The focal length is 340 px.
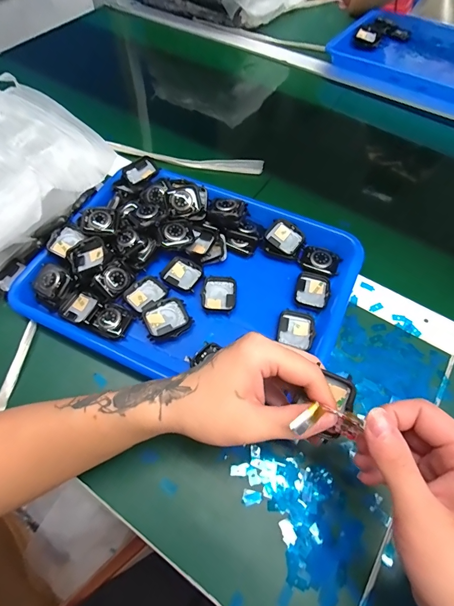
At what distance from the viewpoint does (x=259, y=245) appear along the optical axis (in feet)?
1.34

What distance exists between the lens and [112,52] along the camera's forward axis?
832mm

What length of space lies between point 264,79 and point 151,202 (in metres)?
0.61

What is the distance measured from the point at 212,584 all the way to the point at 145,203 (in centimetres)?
38.3

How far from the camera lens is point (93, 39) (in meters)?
0.81

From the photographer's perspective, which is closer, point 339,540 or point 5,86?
point 339,540

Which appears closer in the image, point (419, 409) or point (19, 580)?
point (419, 409)

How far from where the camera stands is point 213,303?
375 mm

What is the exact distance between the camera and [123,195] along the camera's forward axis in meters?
0.42

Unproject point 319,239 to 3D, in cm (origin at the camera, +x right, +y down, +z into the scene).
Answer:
(11.1, -7.6, 40.3)

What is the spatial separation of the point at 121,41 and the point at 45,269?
29.71 inches

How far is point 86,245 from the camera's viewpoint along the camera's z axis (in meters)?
0.38

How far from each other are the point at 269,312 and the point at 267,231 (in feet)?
0.34

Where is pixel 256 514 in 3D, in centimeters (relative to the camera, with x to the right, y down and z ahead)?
(2.5, 17.8, 28.4)

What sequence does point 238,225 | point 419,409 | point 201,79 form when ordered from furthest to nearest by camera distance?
point 201,79 > point 238,225 > point 419,409

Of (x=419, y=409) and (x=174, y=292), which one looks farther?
(x=174, y=292)

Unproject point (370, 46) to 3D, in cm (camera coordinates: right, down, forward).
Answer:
(27.6, -49.4, 64.9)

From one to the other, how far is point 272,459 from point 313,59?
67.7 cm

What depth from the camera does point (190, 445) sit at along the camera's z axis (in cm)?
30.6

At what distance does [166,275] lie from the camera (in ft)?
1.29

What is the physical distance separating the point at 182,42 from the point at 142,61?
12.4 cm

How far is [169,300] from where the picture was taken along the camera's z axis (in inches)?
14.31

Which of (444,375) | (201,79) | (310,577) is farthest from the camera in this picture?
(201,79)
